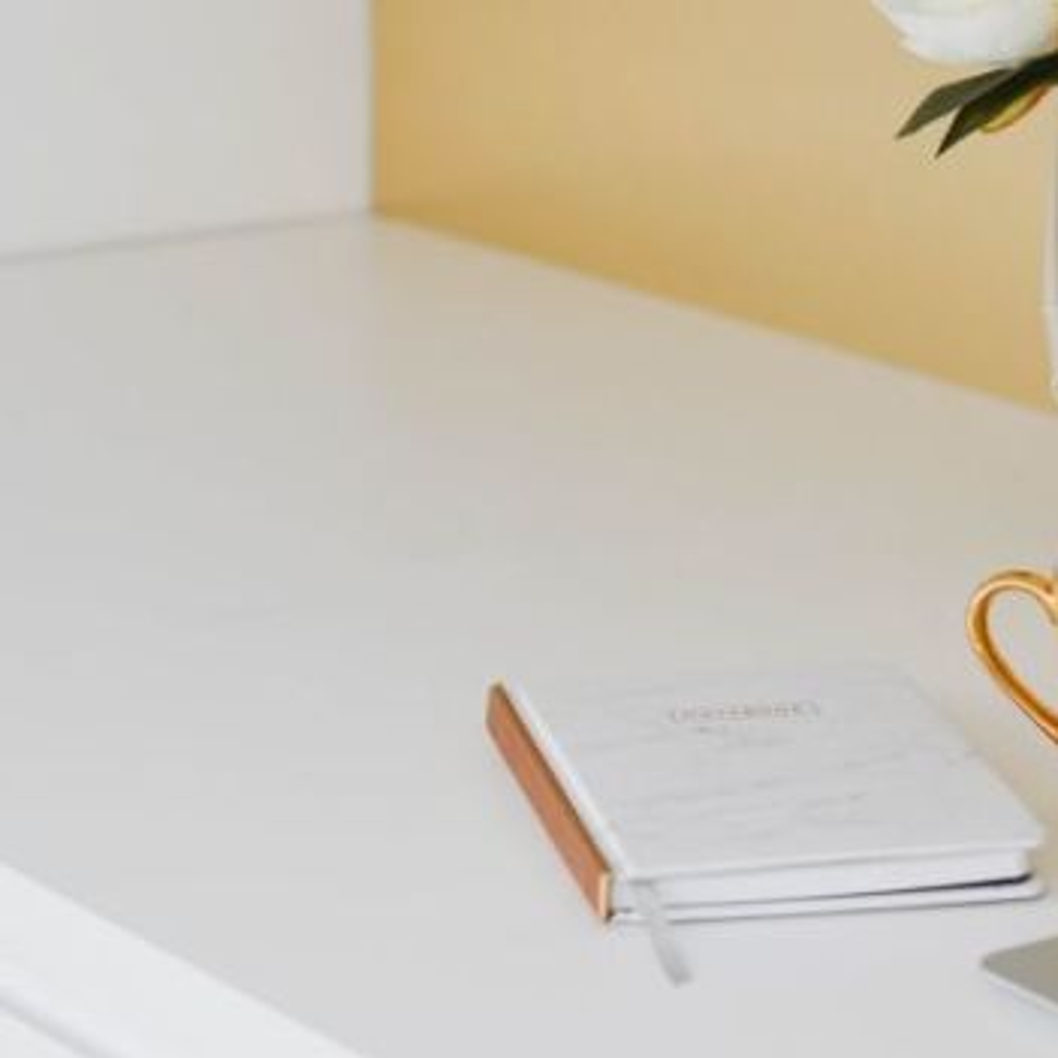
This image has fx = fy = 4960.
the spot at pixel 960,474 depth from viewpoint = 1.58 m
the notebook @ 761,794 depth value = 1.21 m
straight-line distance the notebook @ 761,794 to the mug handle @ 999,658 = 0.09 m
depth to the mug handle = 1.27 m
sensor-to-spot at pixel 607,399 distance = 1.66 m
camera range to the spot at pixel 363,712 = 1.31 m
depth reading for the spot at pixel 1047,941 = 1.17 m
